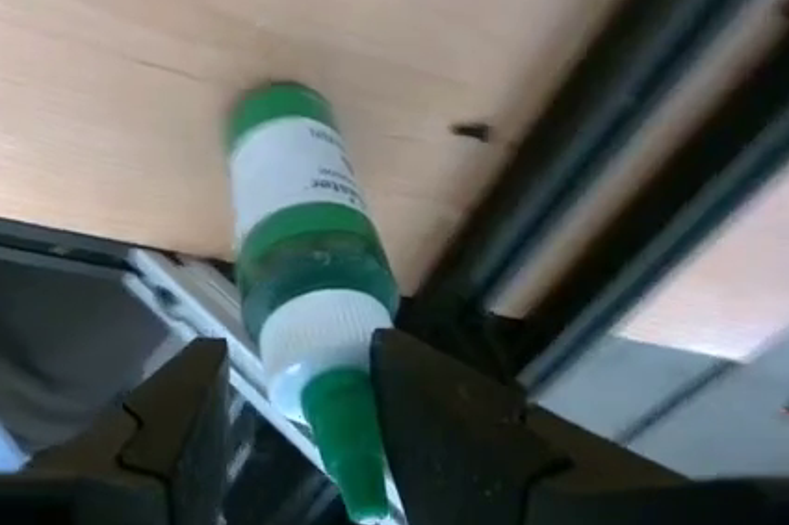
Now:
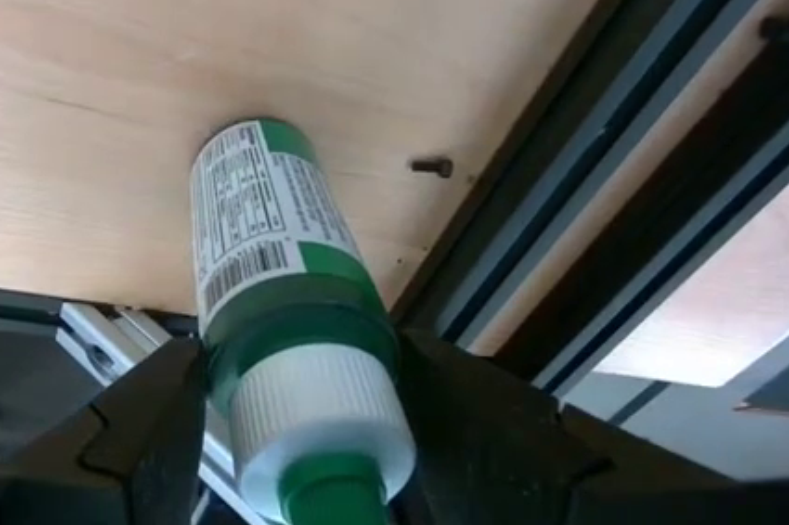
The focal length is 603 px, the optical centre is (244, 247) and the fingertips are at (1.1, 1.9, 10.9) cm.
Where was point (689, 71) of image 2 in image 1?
[709, 44]
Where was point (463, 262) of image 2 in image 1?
[495, 222]
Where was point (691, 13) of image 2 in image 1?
out of view
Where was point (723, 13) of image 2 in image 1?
out of view
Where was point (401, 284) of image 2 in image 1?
[440, 240]
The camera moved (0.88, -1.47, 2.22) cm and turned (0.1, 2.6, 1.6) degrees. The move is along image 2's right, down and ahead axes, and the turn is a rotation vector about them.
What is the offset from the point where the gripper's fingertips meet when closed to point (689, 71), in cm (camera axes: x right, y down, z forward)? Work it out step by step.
Match in image 1: (709, 44)
Lens distortion: small
With the camera's turn undone = (709, 44) rotated by (-0.1, -2.6, -1.6) degrees = (661, 40)
Disparity in y = 40 − 71 = -31 px
Pixels from centre = 40 − 247 = -207 px
Depth = (focal length × move down − pixels from centre × move ahead) ÷ disparity = (603 × (-1.47) − (-207) × 2.22) ÷ (-31) = (-886.41 − (-459.54)) ÷ (-31) = -426.87 ÷ (-31) = 13.8 cm
Right of the camera ≈ 10.4 cm
Down from the camera ≈ -4.1 cm
Offset = (right, down, depth) − fingertips = (10.4, -4.1, 13.8) − (1.1, 1.9, 10.9) = (9.3, -6.0, 2.9) cm
Between the fingers? no
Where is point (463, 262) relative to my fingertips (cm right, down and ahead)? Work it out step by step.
Match in image 1: (495, 222)
Lens distortion: small
With the camera's turn undone = (495, 222) rotated by (-0.1, -2.6, -1.6) degrees = (463, 217)
Disparity in y = 217 − 262 = -45 px
Pixels from centre = 217 − 247 = -30 px
Depth = (focal length × move down − pixels from centre × move ahead) ÷ disparity = (603 × (-1.47) − (-30) × 2.22) ÷ (-45) = (-886.41 − (-66.6)) ÷ (-45) = -819.81 ÷ (-45) = 18.2 cm
Right of the camera = (x − centre x) × depth ÷ focal length = (463 − 244) × 18.2 ÷ 603 = 6.6 cm
Down from the camera = (y − centre y) × depth ÷ focal length = (262 − 247) × 18.2 ÷ 603 = 0.5 cm
Offset = (right, down, depth) − fingertips = (6.6, 0.5, 18.2) − (1.1, 1.9, 10.9) = (5.5, -1.4, 7.3) cm
Between the fingers? no
